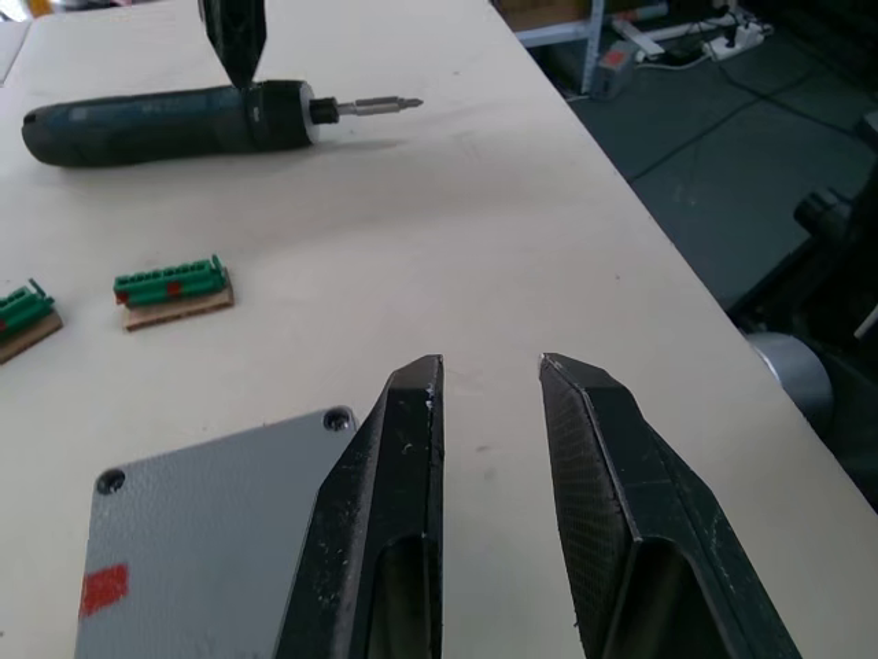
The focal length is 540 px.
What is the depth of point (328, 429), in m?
0.15
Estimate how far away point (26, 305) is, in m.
0.24
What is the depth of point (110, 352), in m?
0.24
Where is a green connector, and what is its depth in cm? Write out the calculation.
Position in the image: (202, 278)
Opposite edges: (115, 296), (223, 272)
Span in the image = √((223 - 115)² + (296 - 272)²) = 111 px
Actual span ≈ 4.9 cm
Depth = focal length × actual span / span in the image = 540 × 4.9 / 111 = 23.8 cm
